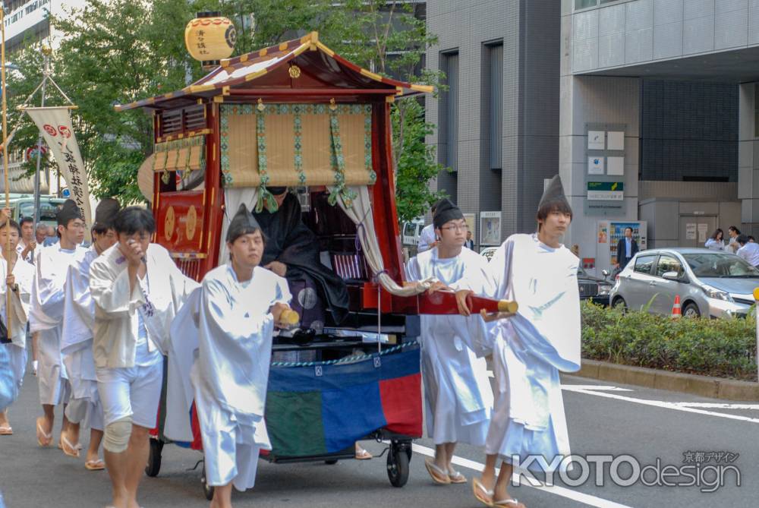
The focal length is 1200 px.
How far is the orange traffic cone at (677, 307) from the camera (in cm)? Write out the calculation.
Edges: (676, 295), (677, 317)
Actual size ~ 32.7 cm
Size in pixels = sqrt((677 - 676)**2 + (317 - 295)**2) = 22 px
Distance from the camera = focal length * actual size / size in pixels = 1200 * 32.7 / 22 = 1783.6 cm
